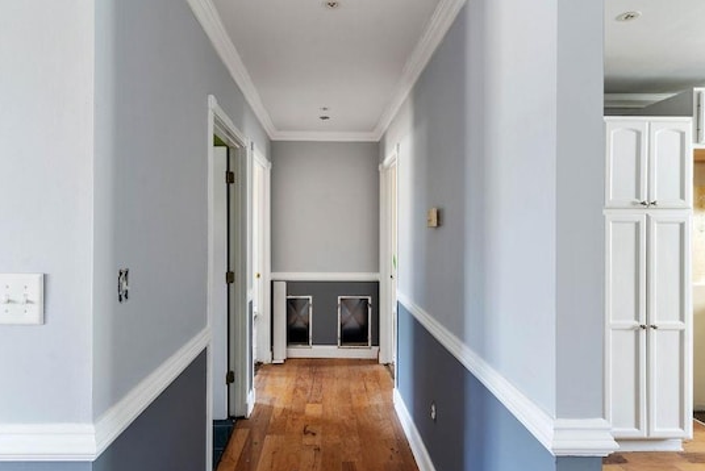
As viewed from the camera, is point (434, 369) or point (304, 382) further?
point (304, 382)

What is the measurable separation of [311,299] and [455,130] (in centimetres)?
345

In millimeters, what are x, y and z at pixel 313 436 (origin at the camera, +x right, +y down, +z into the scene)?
(-263, 1351, 3327)

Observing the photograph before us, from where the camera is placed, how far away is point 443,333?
2.40 m

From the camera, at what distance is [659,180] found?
3179mm

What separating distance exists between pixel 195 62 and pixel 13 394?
1.52 metres

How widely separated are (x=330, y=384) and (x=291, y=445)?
130cm

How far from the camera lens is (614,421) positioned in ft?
10.3

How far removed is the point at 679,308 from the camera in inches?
125

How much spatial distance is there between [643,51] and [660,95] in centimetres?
103

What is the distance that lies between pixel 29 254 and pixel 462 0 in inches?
72.5

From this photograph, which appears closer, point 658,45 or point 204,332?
point 204,332

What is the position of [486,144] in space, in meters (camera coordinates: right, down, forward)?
(0.48, -0.33, 1.83)

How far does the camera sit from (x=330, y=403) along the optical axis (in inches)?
157

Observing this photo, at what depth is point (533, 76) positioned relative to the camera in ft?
4.68

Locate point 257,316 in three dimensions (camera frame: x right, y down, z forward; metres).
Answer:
(-0.98, 0.83, 5.06)

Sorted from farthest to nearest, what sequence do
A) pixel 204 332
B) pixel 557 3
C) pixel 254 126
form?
1. pixel 254 126
2. pixel 204 332
3. pixel 557 3

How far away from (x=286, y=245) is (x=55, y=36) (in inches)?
165

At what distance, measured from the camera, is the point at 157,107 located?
166 centimetres

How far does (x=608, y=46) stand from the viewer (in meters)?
2.97

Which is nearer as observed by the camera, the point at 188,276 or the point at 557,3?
the point at 557,3

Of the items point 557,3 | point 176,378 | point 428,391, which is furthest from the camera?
point 428,391

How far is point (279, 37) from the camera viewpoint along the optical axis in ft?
8.69
